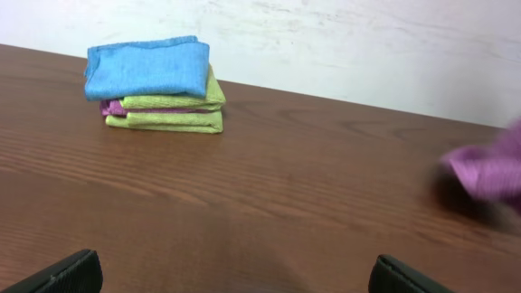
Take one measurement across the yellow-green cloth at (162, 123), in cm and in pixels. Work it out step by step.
Real size: about 16.2 cm
Edge pixels: (108, 125), (222, 121)
Size in pixels = sqrt((222 - 108)^2 + (125 - 121)^2) = 114 px
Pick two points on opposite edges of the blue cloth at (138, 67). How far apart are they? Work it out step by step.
Real size: about 17.1 cm
Edge pixels: (86, 70), (208, 65)
Size in pixels = sqrt((208 - 86)^2 + (70 - 65)^2) = 122 px
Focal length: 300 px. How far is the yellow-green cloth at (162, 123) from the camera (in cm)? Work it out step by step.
Depth = focal length * real size / size in pixels = 300 * 16.2 / 114 = 42.6 cm
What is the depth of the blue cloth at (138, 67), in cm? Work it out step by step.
Depth = focal length * real size / size in pixels = 300 * 17.1 / 122 = 42.0 cm
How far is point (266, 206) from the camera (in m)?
0.339
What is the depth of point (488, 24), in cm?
53.5
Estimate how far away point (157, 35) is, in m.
0.597
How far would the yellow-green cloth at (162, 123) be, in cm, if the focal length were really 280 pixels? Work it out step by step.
Depth = focal length * real size / size in pixels = 280 * 16.2 / 114 = 39.8 cm
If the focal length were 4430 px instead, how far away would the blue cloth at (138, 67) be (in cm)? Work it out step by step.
Depth = focal length * real size / size in pixels = 4430 * 17.1 / 122 = 620.9 cm
